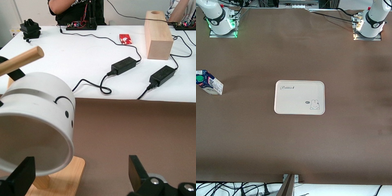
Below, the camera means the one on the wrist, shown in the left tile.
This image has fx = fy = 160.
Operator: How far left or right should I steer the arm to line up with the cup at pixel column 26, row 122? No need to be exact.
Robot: 69mm to the left
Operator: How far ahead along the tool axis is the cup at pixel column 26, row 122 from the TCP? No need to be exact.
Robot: 28mm
